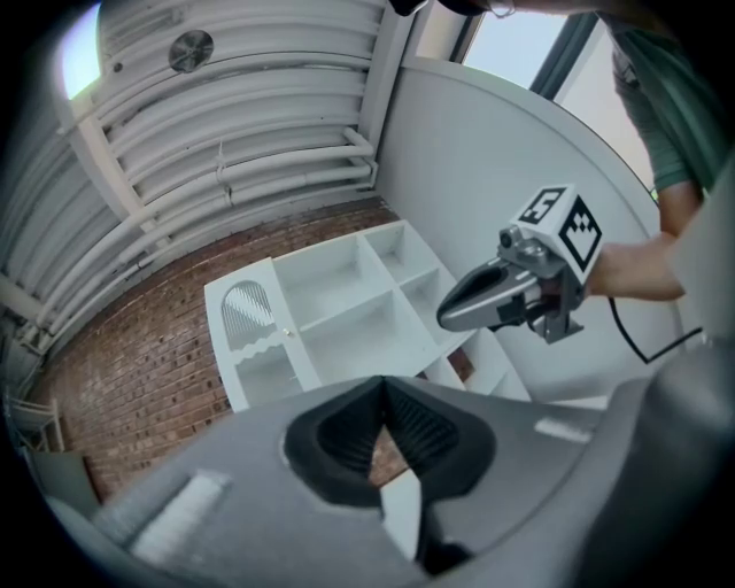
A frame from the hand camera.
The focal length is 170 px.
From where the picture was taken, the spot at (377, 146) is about 115.9 cm away.
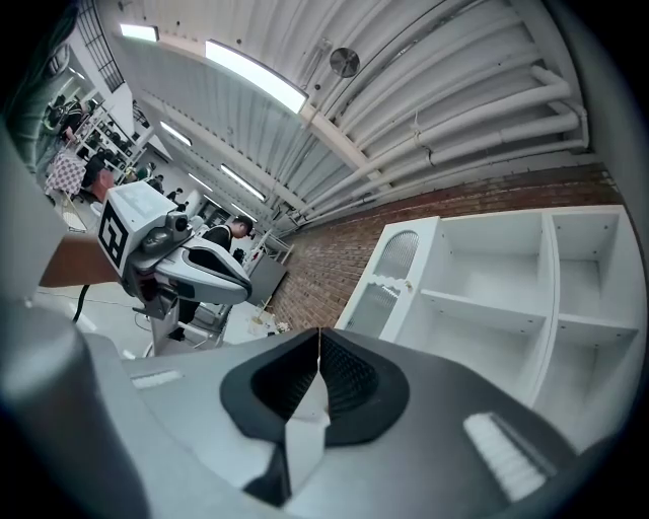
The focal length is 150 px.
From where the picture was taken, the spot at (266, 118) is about 166.7 cm away.
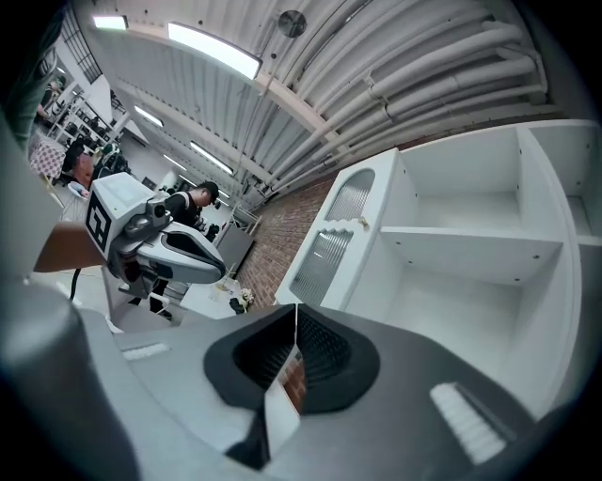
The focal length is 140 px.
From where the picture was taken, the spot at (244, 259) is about 270.5 cm away.
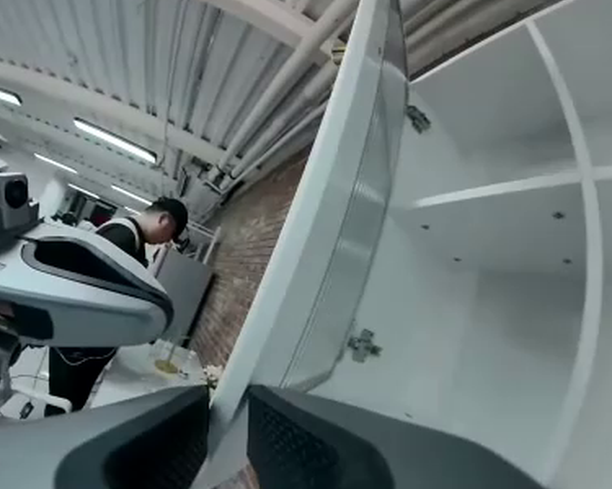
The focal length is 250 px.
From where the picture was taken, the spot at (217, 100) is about 216.2 cm away.
